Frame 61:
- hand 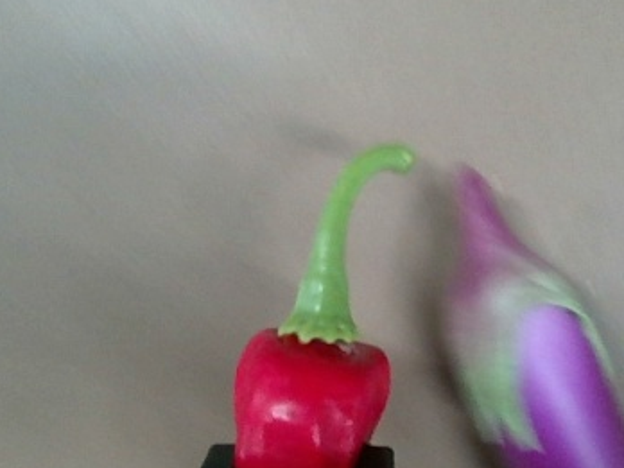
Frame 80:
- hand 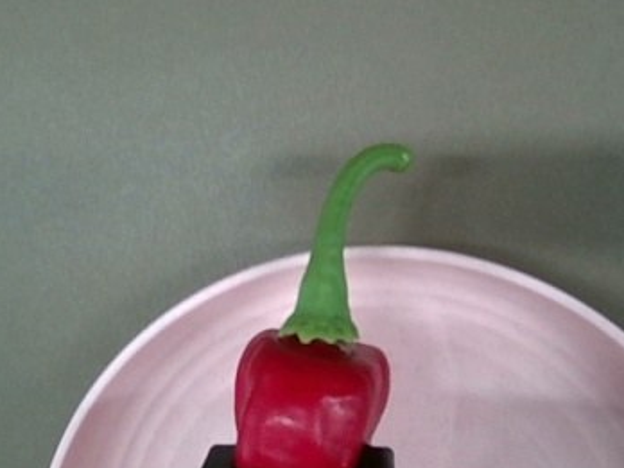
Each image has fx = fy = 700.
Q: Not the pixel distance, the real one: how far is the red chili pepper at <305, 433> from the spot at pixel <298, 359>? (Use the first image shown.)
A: My estimate is 0.6 inches.
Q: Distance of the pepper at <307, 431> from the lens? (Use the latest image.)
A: Roughly 5.2 inches from the viewpoint.
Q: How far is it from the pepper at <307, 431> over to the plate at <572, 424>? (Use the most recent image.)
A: Best guess: 3.7 inches.
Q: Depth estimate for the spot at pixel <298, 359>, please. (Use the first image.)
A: I'd estimate 5.7 inches.
